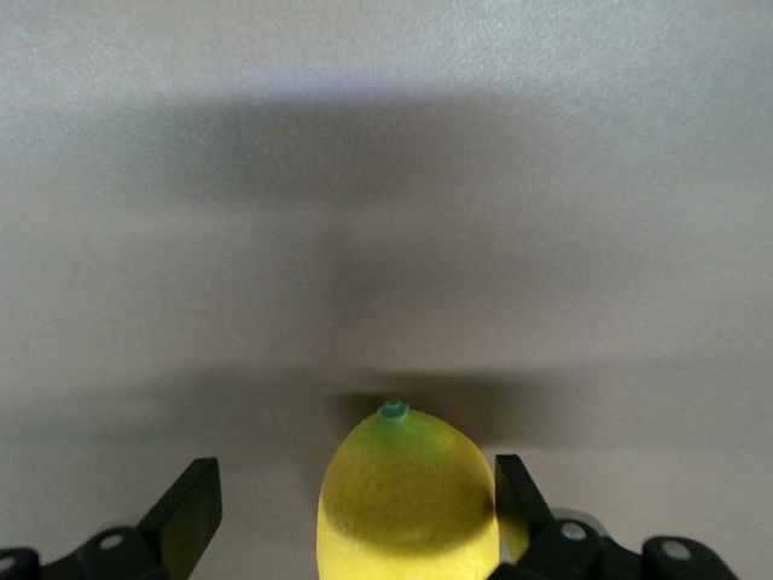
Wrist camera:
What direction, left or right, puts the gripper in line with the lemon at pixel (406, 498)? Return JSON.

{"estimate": "right"}

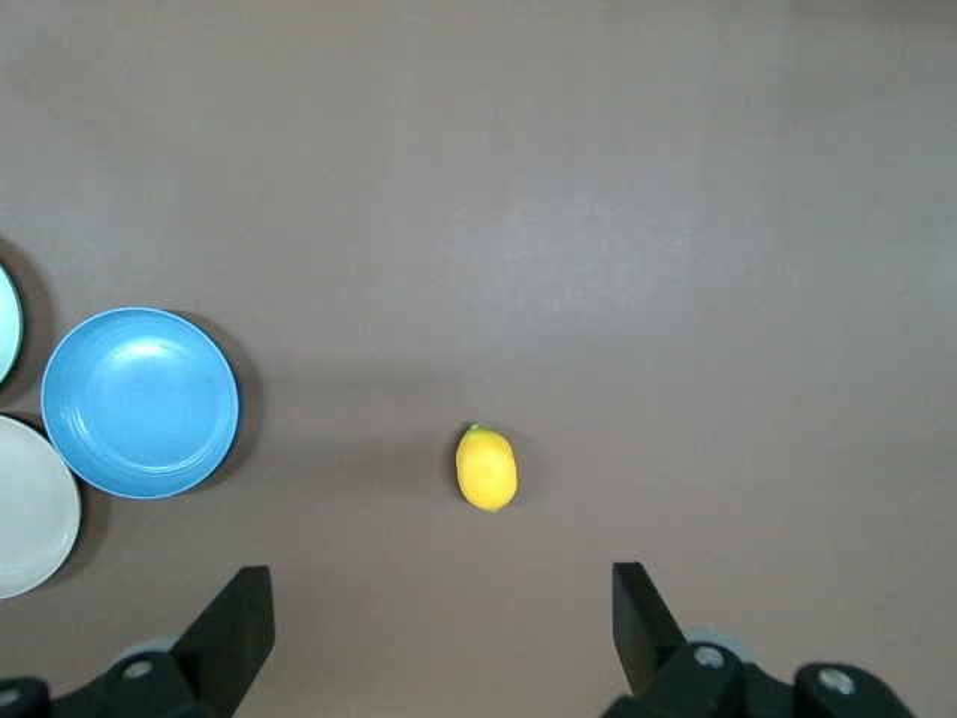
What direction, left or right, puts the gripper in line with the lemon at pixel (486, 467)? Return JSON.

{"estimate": "right"}

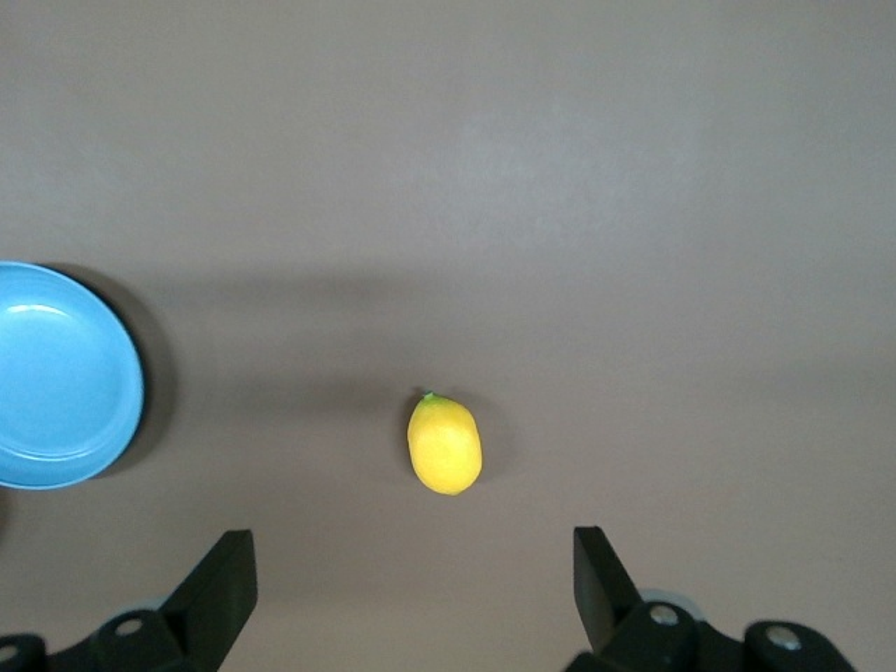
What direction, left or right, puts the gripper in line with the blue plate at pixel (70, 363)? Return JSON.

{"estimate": "left"}

